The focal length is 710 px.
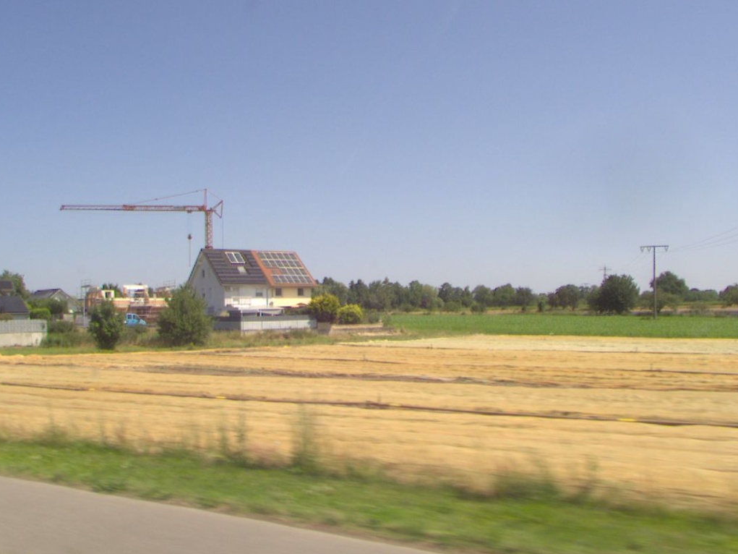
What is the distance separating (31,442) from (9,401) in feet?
33.0

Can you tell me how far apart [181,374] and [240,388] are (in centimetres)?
899

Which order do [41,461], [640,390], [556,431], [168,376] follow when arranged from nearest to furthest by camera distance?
[41,461], [556,431], [640,390], [168,376]

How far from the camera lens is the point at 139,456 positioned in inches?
380

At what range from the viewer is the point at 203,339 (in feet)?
244

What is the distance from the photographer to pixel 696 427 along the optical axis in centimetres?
1502

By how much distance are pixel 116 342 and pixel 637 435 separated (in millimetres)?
60187

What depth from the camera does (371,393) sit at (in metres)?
23.0

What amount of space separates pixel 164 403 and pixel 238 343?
2013 inches

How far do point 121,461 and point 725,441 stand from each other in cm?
1089

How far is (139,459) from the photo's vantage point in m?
9.10

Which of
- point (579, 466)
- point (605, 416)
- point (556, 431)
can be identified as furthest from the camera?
point (605, 416)

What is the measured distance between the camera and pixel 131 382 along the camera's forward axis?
27567 mm

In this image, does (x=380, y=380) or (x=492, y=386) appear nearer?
(x=492, y=386)

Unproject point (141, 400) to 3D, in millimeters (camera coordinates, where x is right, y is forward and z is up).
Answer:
(-6865, 20711, -3554)

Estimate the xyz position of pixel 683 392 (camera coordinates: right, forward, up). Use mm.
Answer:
(9946, 23267, -3561)

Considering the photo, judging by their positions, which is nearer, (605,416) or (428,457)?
(428,457)

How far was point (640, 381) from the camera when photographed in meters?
28.0

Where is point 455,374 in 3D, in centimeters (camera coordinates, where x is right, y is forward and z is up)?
(395, 3311, -435)

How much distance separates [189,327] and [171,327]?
2.68 meters

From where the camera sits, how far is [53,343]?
69066 millimetres

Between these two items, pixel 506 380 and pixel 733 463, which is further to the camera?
pixel 506 380

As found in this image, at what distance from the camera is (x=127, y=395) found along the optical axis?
21788mm
